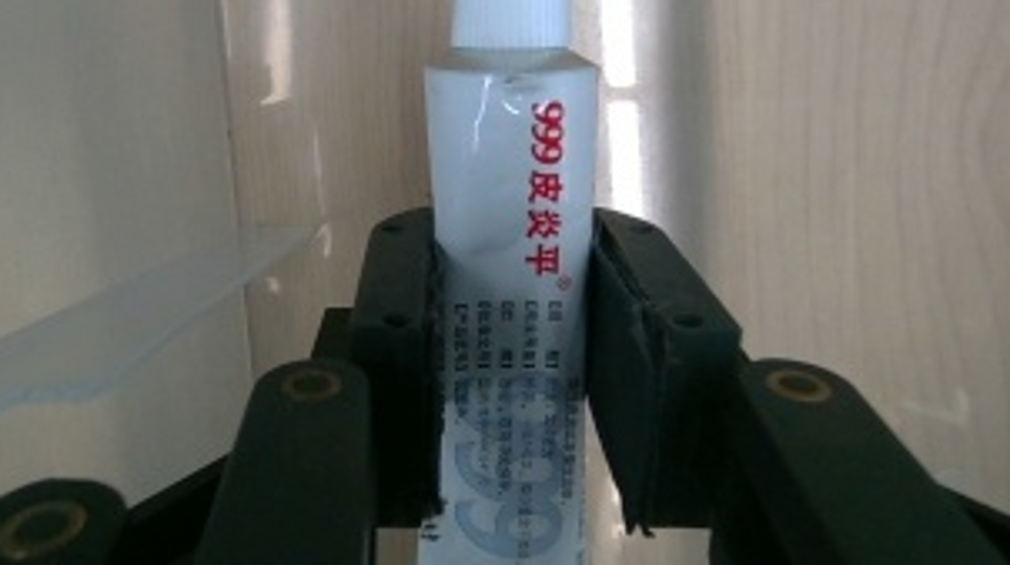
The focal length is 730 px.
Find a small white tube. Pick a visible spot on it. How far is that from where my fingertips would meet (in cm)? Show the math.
Where the fingertips would meet: at (504, 265), depth ≈ 11.2 cm
Small white tube: at (510, 81), depth ≈ 8.3 cm
Ahead = object depth - fingertip depth = 8.3 - 11.2 = -2.9 cm
Right of the fingertips ≈ -0.2 cm
Down from the fingertips ≈ -2.3 cm
Distance = sqrt(ahead^2 + right^2 + down^2) = sqrt((-2.9)^2 + (-0.2)^2 + (-2.3)^2) = 3.7 cm
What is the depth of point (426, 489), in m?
0.08
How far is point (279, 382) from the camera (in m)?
0.07
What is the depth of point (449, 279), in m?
0.09
